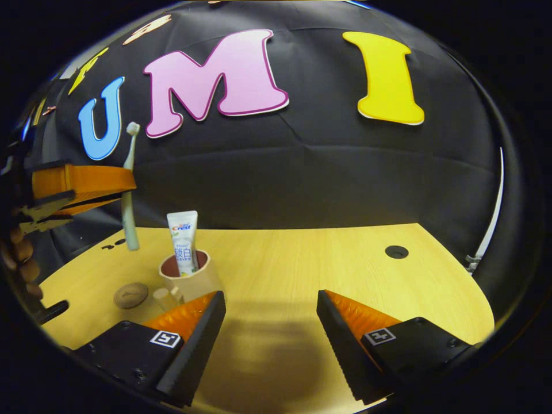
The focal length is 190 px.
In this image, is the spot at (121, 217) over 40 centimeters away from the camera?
Yes.
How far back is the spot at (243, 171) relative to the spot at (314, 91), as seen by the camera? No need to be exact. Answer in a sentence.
I'd say 11 centimeters.
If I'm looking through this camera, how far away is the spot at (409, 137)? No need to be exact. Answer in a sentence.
That's 31 centimeters.
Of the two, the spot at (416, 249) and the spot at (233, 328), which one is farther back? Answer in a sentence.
The spot at (416, 249) is further.
